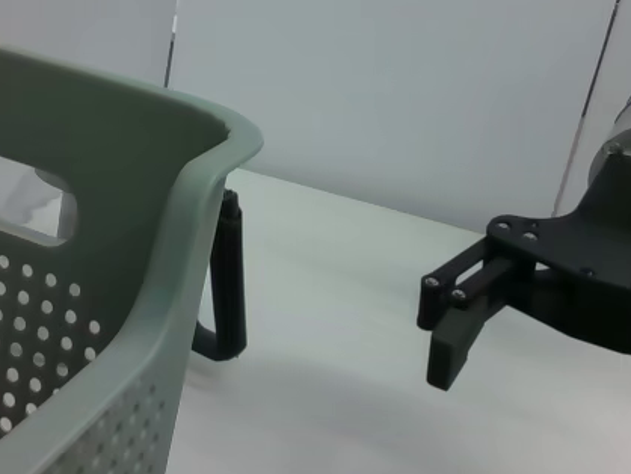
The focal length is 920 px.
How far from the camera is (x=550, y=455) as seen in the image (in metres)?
0.509

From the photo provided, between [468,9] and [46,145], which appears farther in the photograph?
[468,9]

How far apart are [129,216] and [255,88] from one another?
23.78 inches

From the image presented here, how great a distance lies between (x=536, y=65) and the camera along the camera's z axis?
2.717 feet

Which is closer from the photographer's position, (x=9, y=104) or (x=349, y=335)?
(x=9, y=104)

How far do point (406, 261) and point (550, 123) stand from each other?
0.692 ft

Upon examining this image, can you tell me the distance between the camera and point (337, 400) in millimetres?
512

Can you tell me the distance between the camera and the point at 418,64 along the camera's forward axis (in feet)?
2.780

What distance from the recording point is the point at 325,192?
87.2 centimetres

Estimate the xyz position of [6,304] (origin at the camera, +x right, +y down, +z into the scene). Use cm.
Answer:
(-10.9, 2.4, 32.1)

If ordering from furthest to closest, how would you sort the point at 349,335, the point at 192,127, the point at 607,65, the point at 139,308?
1. the point at 607,65
2. the point at 349,335
3. the point at 192,127
4. the point at 139,308

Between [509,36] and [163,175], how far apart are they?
603 mm

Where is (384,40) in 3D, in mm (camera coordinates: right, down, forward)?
(63, -182, 846)

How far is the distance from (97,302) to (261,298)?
0.312 meters

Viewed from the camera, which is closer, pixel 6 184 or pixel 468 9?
pixel 6 184

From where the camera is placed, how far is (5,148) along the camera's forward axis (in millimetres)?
308

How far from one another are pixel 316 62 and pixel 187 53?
12.8 centimetres

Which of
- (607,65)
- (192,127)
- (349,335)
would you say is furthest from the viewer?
(607,65)

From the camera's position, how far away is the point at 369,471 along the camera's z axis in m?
0.456

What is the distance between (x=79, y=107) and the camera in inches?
11.56

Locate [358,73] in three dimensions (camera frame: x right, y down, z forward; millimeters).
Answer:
(40, -154, 860)

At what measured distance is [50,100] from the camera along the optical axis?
297 mm

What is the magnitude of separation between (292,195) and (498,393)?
1.093ft
